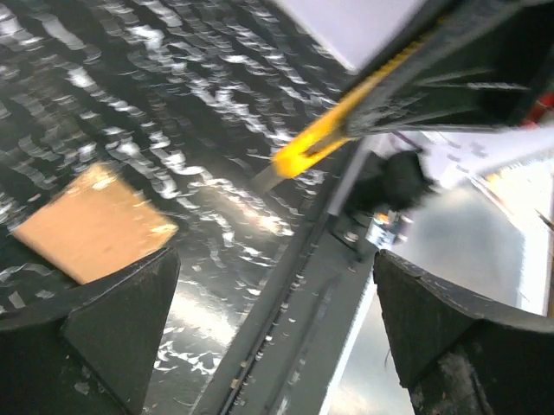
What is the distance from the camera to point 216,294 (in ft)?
1.461

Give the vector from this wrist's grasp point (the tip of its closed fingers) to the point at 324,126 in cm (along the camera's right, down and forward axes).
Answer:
(2.5, -6.2, 2.3)

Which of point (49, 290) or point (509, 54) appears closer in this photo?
point (509, 54)

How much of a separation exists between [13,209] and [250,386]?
349 millimetres

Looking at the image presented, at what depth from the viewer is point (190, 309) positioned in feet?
1.393

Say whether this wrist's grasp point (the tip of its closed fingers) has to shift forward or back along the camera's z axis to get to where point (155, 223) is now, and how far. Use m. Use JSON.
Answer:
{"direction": "forward", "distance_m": 0.224}

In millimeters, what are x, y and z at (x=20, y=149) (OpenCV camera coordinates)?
(-298, -71, 386)

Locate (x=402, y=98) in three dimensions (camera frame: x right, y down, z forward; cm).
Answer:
(5.7, -5.1, 15.3)

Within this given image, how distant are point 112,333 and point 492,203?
899mm

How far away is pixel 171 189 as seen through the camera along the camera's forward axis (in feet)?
1.489

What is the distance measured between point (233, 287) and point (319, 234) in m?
0.168

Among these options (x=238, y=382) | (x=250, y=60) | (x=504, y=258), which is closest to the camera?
(x=238, y=382)

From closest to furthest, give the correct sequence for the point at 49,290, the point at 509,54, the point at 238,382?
1. the point at 509,54
2. the point at 49,290
3. the point at 238,382

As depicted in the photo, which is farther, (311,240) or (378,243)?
(378,243)

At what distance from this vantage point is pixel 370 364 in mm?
522

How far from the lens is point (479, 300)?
88mm

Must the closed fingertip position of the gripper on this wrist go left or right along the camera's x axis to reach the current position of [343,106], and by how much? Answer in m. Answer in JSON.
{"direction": "right", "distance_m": 0.034}

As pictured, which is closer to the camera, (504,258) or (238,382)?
(238,382)

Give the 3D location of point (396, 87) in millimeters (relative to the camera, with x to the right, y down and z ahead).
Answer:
(52, -54, 148)

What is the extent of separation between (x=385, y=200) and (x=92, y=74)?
45.8cm

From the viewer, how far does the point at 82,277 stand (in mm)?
329

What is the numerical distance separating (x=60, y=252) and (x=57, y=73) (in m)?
0.249

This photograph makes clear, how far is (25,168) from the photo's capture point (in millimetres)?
383

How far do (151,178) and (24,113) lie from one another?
160 mm

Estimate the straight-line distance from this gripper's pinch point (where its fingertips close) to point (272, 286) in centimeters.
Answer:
35.0

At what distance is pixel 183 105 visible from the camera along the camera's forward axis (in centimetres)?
49.5

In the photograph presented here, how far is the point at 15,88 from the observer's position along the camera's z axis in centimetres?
40.0
